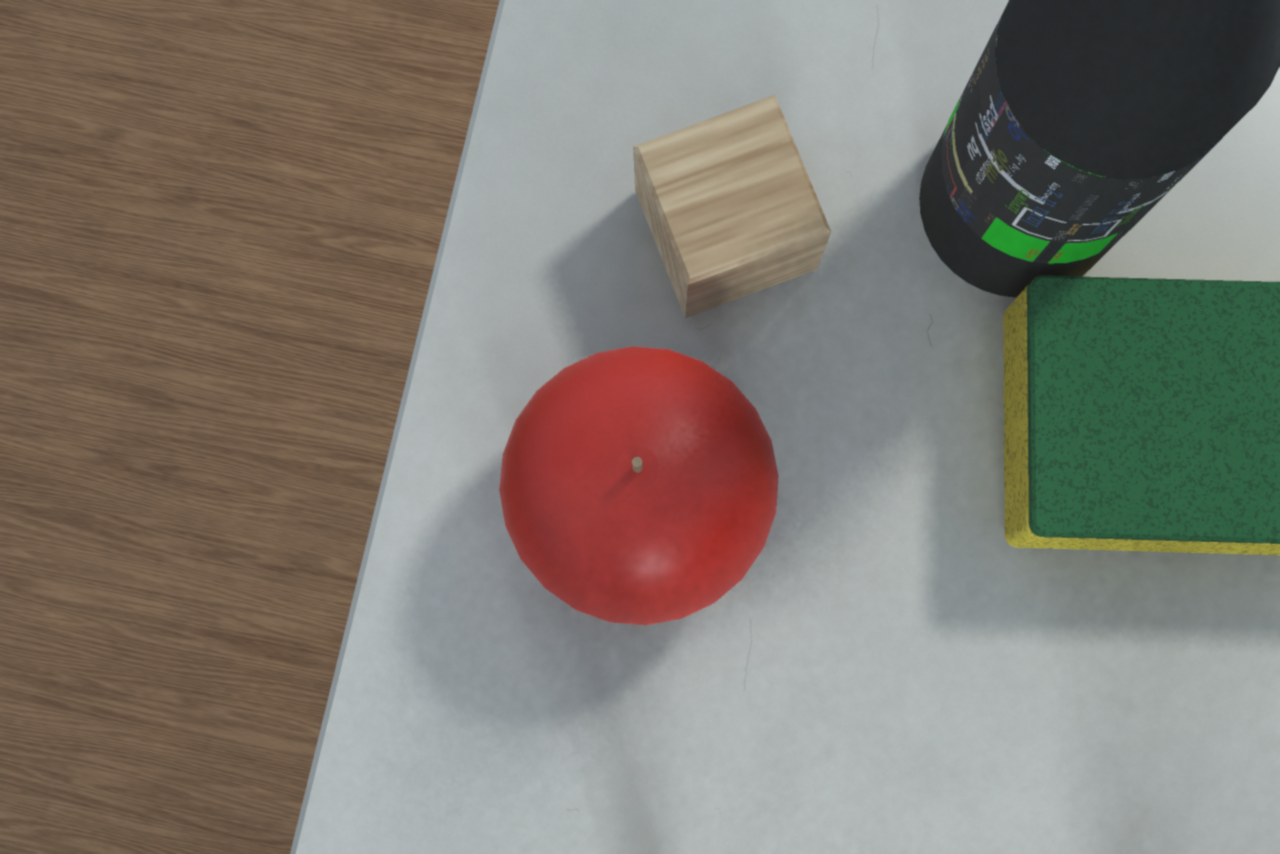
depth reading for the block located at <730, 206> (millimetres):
458
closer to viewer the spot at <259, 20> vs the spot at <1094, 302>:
spot at <1094, 302>
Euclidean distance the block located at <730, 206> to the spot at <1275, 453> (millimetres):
164
